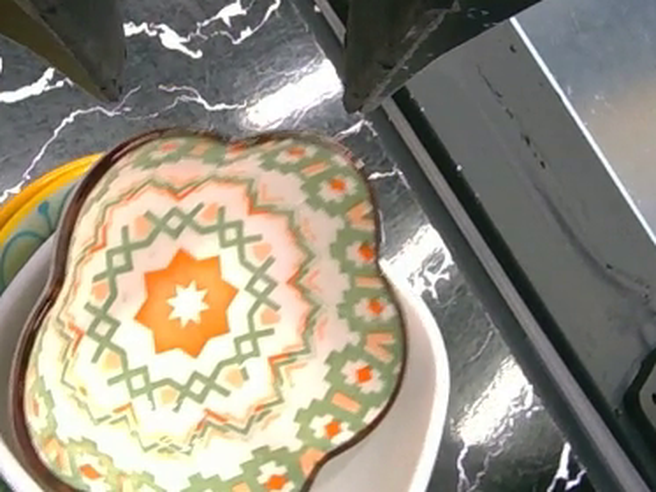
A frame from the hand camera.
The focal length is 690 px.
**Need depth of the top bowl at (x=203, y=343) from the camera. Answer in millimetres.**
180 millimetres

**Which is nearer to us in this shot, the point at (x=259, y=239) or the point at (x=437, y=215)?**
the point at (x=259, y=239)

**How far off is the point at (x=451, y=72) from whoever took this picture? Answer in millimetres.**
398 millimetres

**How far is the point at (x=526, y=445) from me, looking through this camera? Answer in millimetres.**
358 millimetres

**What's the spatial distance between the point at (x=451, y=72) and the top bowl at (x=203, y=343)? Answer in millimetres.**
272 millimetres

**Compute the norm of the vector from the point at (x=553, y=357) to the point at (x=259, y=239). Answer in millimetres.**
256 millimetres

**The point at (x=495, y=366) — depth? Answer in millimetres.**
359 millimetres

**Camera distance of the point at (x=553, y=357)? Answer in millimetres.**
390 millimetres

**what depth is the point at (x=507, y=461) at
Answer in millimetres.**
346 millimetres

